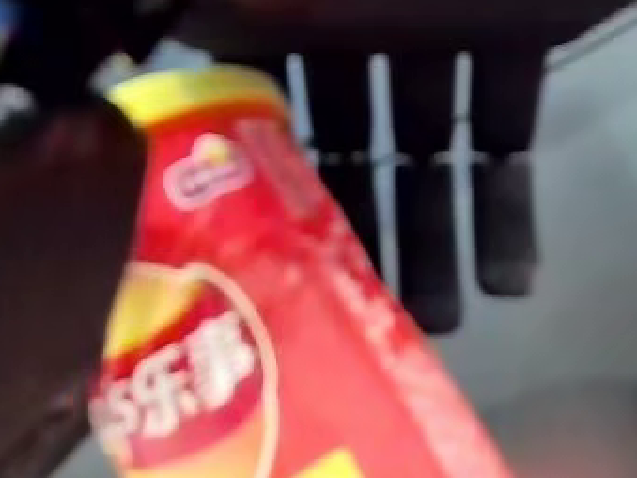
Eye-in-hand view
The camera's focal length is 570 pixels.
(1) At what distance from the camera does point [572, 149] appear in centimetres? Tell me briefly.
Solution: 26.0 cm or so.
(2) Check whether the distance from the camera to point [173, 256] is below 10 cm.
Solution: Yes
(3) Tell me how far it is between point [286, 31] and point [331, 36]. Report lengths in centimetres. Tell me briefly.
Solution: Around 0.6 cm, point to point.
(4) Judging from the image, how far is point [329, 354] from point [397, 318] in centimetres? Tell me briefly.
Solution: approx 1.4 cm
(5) So how far away from us is point [286, 31] in this picture in centimetres? Tell me briefly.
Solution: 7.4 cm, roughly.
(6) What's the length of the vector from point [572, 149] to point [173, 256] in centimetres? Tell me briefly.
Solution: About 23.2 cm, straight-line.
